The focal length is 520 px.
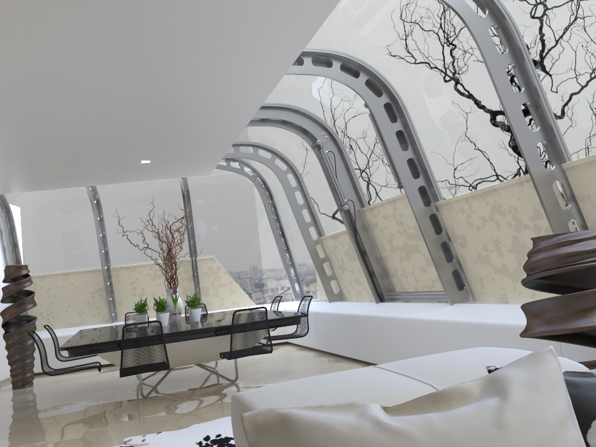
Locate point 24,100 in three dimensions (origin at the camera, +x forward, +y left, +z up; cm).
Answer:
(440, 233, 104)

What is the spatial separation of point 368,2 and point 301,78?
1.52 m

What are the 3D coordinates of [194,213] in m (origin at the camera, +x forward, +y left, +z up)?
(9.36, 1.87, 0.18)

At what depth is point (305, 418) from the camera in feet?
2.92

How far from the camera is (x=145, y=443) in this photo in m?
4.03

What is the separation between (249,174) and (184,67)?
5.11 meters

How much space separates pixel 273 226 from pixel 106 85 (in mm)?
5345

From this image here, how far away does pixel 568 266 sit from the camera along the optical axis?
2600 millimetres

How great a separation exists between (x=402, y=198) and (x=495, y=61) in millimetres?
2133

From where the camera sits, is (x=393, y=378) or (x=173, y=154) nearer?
(x=393, y=378)

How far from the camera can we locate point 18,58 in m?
3.64

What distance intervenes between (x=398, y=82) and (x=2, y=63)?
3327mm

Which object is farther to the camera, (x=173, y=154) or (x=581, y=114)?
(x=173, y=154)

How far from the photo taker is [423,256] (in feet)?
18.4

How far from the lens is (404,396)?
49.3 inches

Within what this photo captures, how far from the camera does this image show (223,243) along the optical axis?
9.51 metres

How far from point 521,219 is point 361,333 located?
2775 millimetres

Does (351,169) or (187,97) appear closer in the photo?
(187,97)

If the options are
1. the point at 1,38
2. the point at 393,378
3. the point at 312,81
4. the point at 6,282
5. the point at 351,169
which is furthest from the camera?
the point at 6,282

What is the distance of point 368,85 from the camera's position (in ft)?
16.9

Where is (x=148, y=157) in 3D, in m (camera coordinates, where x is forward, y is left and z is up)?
(6.65, 1.92, 0.85)

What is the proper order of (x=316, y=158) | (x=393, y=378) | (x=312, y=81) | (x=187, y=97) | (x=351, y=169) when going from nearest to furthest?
(x=393, y=378) → (x=187, y=97) → (x=312, y=81) → (x=351, y=169) → (x=316, y=158)

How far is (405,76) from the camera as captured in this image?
481cm
